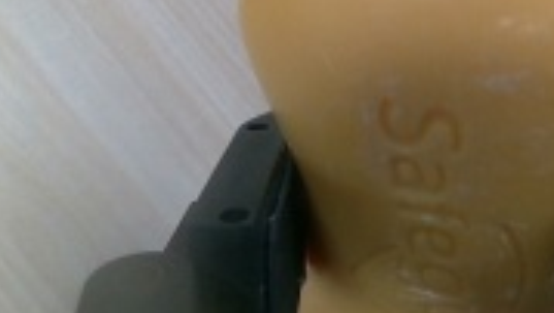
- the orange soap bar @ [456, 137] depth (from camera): 72 millimeters
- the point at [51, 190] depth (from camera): 204 millimeters
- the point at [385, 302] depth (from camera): 90 millimeters
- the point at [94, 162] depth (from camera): 199 millimeters
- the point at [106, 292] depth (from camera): 70 millimeters
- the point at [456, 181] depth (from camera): 75 millimeters
